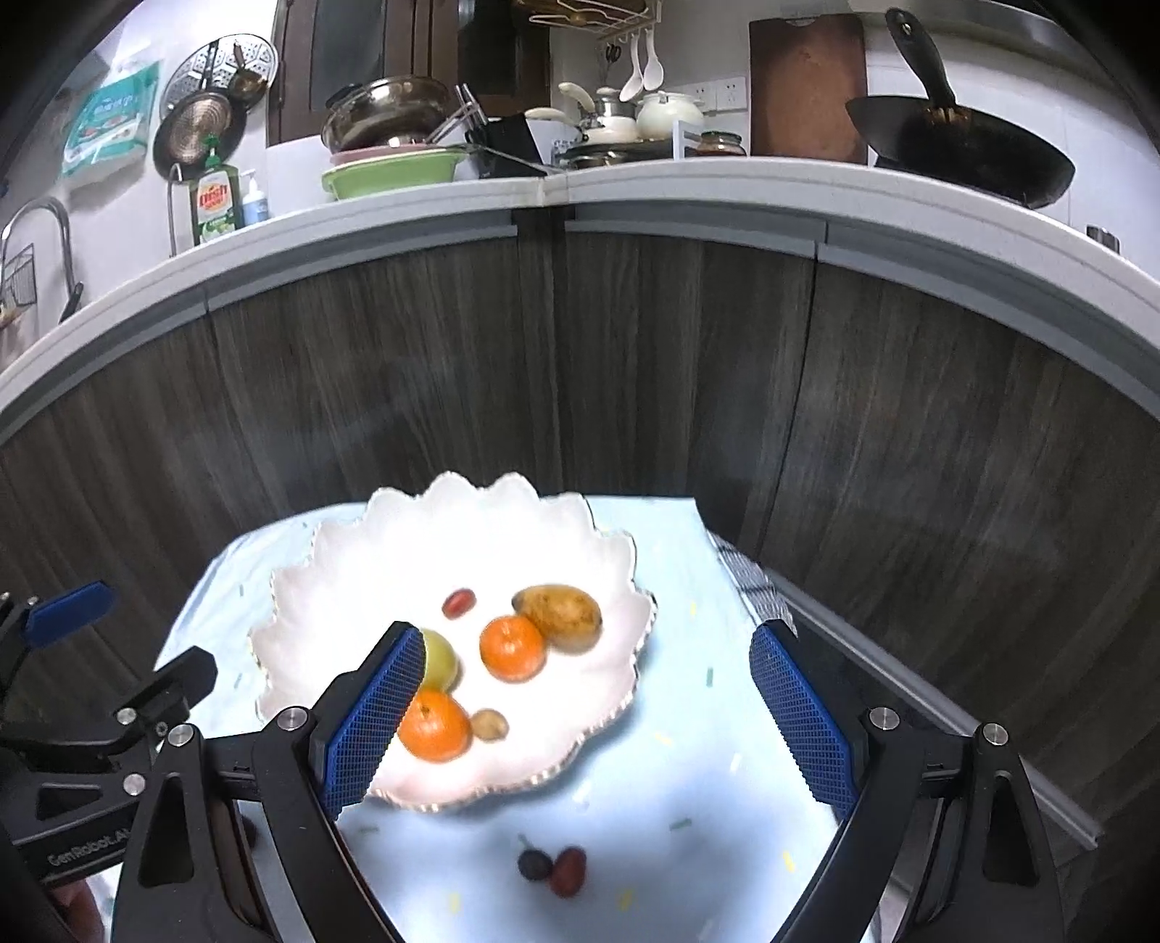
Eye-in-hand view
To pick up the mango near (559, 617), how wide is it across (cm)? 4.2 cm
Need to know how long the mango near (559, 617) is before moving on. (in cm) 5.9 cm
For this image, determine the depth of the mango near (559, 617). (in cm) 28.7 cm
